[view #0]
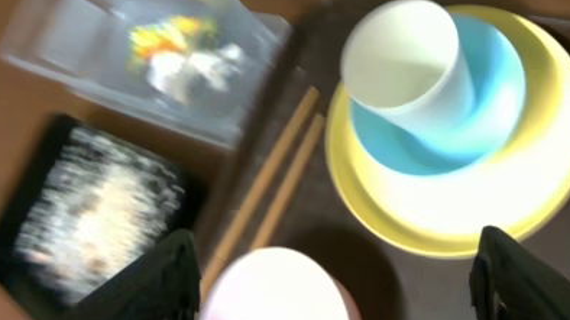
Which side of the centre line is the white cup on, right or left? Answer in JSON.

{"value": "right"}

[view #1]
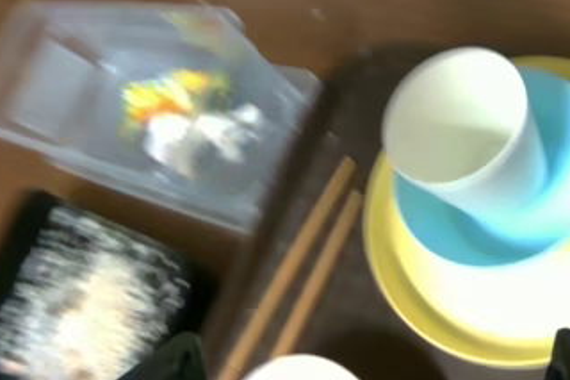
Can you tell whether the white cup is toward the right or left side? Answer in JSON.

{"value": "right"}

